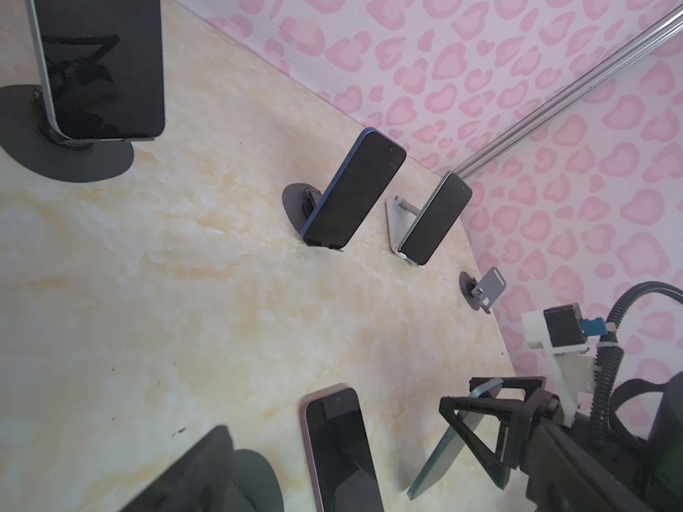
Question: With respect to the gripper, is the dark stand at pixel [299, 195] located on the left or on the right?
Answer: It's left for the dark stand at pixel [299, 195].

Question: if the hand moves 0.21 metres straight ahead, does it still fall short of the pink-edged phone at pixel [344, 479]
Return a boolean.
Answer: False

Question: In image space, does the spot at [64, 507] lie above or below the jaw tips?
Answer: The spot at [64, 507] appears below the jaw tips in the image.

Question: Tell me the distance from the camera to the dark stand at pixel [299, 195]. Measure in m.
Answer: It's roughly 0.430 metres from the lens.

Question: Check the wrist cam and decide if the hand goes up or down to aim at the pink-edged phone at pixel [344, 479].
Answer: Shift down, then it points at the pink-edged phone at pixel [344, 479].

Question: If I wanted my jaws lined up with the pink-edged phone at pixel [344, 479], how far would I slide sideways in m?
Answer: 0.033 metres left to line up with the pink-edged phone at pixel [344, 479].

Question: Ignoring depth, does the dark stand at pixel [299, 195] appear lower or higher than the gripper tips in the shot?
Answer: The dark stand at pixel [299, 195] is higher in the shot.

